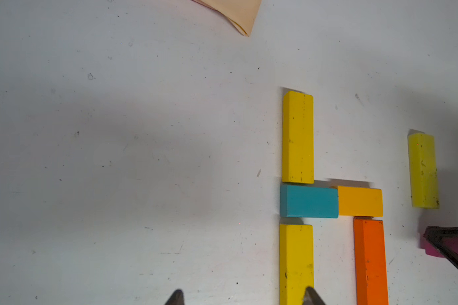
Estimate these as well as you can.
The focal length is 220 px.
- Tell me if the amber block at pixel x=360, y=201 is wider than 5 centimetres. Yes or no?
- no
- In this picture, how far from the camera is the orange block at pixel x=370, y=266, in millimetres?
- 235 millimetres
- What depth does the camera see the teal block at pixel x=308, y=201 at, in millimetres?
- 221 millimetres
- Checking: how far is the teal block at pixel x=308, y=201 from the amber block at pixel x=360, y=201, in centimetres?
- 6.6 centimetres
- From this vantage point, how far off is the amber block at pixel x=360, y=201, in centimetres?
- 24.2 centimetres
